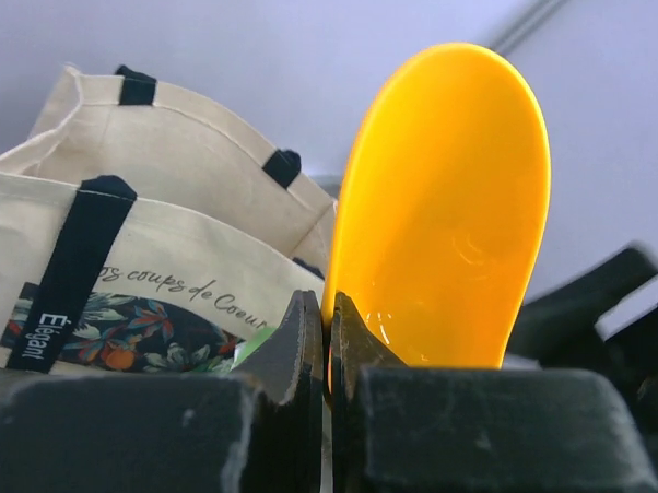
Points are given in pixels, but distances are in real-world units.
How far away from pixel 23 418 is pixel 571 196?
31.63 inches

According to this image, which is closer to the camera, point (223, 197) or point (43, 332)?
point (43, 332)

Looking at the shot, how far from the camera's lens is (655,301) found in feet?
2.082

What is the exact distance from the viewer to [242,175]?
0.486 metres

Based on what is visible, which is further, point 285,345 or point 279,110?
point 279,110

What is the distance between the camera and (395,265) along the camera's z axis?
0.575ft

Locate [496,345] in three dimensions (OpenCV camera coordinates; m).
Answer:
(0.069, 0.041, 0.175)

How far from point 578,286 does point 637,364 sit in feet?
0.177

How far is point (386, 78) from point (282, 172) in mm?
344

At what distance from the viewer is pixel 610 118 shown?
0.656 m

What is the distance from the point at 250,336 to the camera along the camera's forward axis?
423 mm

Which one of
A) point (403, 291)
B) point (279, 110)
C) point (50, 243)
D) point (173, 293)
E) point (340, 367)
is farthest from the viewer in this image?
point (279, 110)

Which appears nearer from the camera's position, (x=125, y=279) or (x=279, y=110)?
(x=125, y=279)

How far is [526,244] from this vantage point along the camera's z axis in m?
0.173

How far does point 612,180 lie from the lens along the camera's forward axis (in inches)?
26.17

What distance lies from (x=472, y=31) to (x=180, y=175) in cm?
53.0

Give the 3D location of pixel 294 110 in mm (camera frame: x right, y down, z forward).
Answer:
(-54, -213, 677)

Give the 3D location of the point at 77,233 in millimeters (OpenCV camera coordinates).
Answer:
(-181, -9, 308)

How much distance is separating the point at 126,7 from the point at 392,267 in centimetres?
40.1

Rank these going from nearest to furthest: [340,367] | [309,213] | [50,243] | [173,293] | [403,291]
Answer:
[340,367] < [403,291] < [50,243] < [173,293] < [309,213]

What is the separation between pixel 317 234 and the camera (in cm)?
47.2

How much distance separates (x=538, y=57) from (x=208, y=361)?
70.1cm

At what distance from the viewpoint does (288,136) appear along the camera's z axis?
0.731 meters
